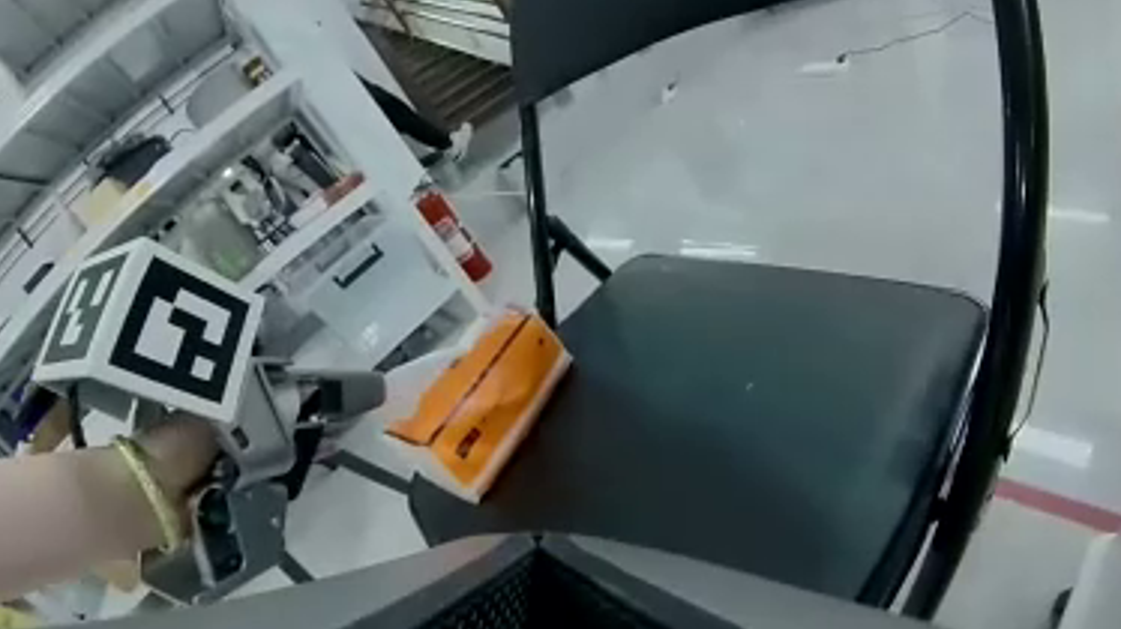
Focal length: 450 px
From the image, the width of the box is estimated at 88 millimeters.
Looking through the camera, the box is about 357 millimeters away.
